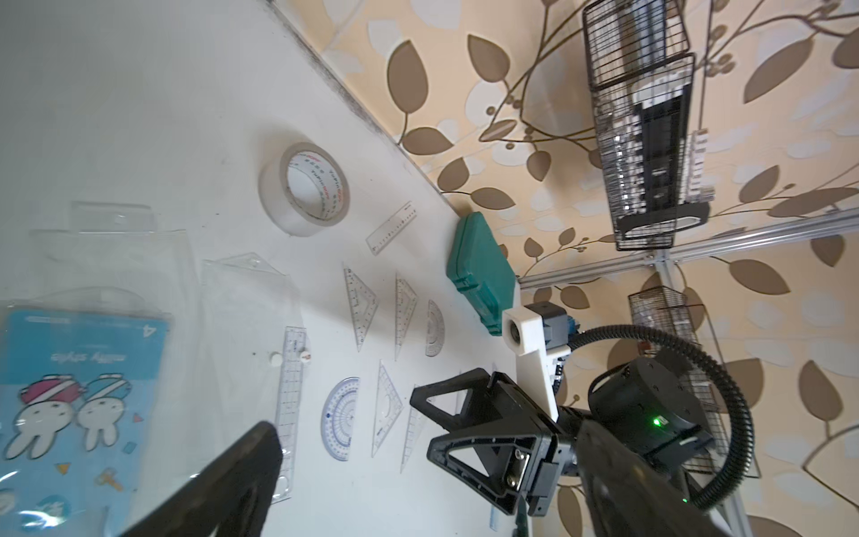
tool-frame planar fingertip move to the tape roll @ (302,181) = left by 16.5 cm, up by 0.5 cm
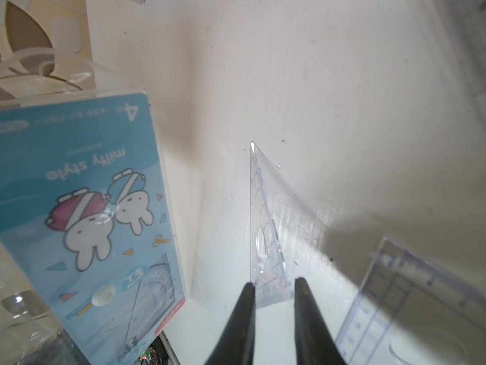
tool-frame planar fingertip move to the blue cartoon card @ (67,189) = left by 10.3 cm, up by 3.6 cm
